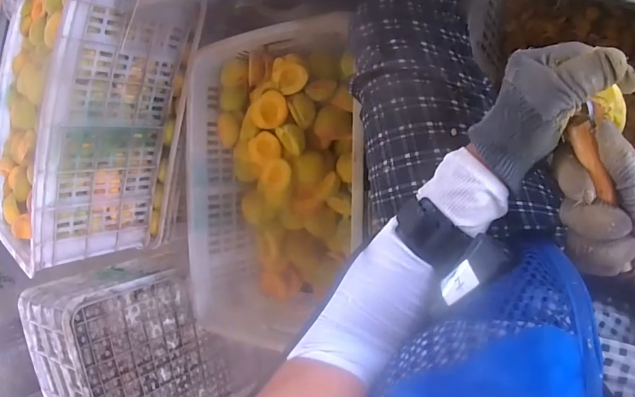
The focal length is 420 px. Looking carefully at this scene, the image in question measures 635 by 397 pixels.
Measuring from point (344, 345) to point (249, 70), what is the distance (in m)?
0.58

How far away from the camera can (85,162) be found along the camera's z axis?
65.3cm

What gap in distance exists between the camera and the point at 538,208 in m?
0.36

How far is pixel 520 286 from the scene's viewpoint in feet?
0.74

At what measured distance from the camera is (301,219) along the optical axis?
78.2 centimetres

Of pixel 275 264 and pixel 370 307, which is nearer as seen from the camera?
pixel 370 307

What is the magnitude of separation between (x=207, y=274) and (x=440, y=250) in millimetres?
569

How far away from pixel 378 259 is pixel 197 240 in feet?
1.73

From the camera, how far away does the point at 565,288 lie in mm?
224

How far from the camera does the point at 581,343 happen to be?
19.4 centimetres

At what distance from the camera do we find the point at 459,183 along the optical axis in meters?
0.28

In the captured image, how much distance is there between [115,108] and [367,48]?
1.577 feet

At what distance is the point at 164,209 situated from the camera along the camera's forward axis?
2.643ft

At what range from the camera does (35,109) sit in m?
0.65

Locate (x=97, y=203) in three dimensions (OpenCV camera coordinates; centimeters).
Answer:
(-40.7, -0.5, 69.8)

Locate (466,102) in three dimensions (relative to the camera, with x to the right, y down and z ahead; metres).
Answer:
(0.140, -0.097, 0.381)

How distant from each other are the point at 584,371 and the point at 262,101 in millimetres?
610

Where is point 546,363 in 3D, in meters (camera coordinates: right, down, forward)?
(0.122, 0.086, 0.187)

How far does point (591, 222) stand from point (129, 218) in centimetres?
77.6
